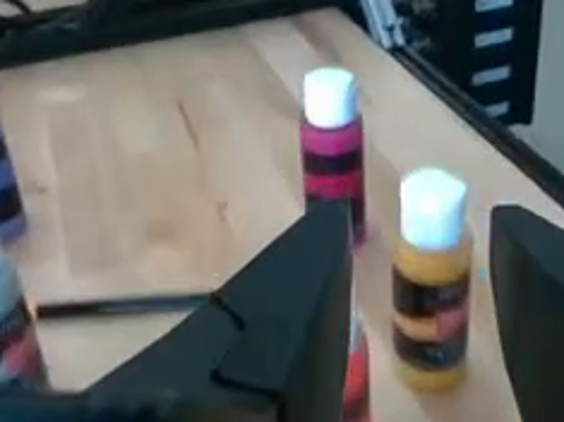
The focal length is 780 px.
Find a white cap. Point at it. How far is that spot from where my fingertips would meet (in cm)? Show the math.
Where the fingertips would meet: pixel (422, 233), depth: about 11.0 cm
White cap: pixel (430, 188), depth: about 31.4 cm
Forward = object depth - fingertip depth = 31.4 - 11.0 = 20.4 cm
Right of the fingertips: about 2.2 cm
Down from the fingertips: about 1.7 cm
Straight-line distance = sqrt(forward^2 + right^2 + down^2) = sqrt(20.4^2 + 2.2^2 + 1.7^2) = 20.6 cm
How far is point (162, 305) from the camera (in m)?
0.397
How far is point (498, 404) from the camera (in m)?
0.339
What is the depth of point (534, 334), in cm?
8.8
